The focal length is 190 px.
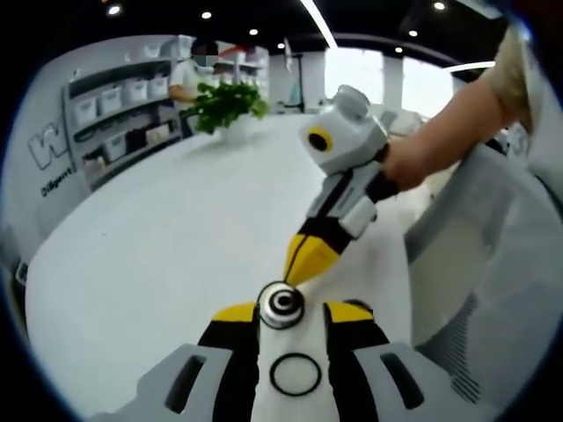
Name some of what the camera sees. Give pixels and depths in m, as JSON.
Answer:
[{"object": "wheel", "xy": [281, 304], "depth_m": 0.166}]

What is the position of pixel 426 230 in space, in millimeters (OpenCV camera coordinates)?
(212, 23, 230)

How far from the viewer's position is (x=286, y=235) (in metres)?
0.274

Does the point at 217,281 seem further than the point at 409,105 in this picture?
No

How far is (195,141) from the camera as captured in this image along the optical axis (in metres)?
0.920

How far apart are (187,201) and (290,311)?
0.330 m

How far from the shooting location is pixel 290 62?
146.7cm

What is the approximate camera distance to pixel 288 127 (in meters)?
1.001

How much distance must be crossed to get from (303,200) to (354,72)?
5.451 m

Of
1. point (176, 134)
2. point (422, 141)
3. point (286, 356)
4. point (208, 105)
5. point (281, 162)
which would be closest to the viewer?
point (286, 356)

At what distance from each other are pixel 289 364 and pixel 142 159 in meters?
2.783

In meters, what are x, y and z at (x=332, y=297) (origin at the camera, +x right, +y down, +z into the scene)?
(0.049, 0.090, 0.188)

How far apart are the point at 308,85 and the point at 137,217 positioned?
5.541 m

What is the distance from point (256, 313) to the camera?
0.094m

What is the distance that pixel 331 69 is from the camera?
3.910 metres

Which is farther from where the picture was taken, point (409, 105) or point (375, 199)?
point (409, 105)

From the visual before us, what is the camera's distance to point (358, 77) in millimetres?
3804

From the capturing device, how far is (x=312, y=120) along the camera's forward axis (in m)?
0.162
